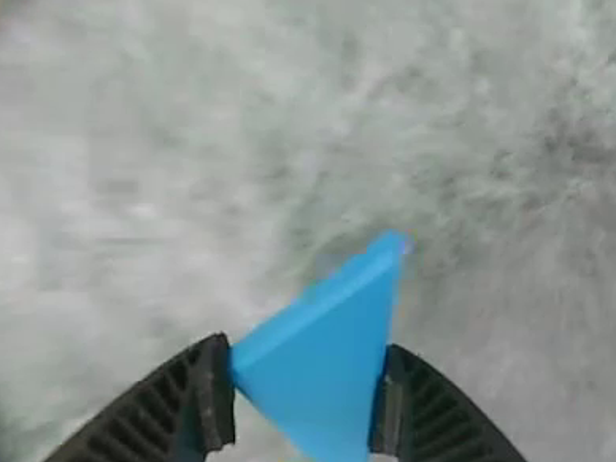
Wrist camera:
point 534,262 depth estimate: 14.5 cm.
distance point 534,262 to point 513,100: 3.4 cm.
3D dist point 586,319 to point 15,207: 11.7 cm.
point 240,164 distance to camera: 13.5 cm.
point 586,319 distance from lens: 15.0 cm.
point 475,59–point 240,164 distance: 4.6 cm.
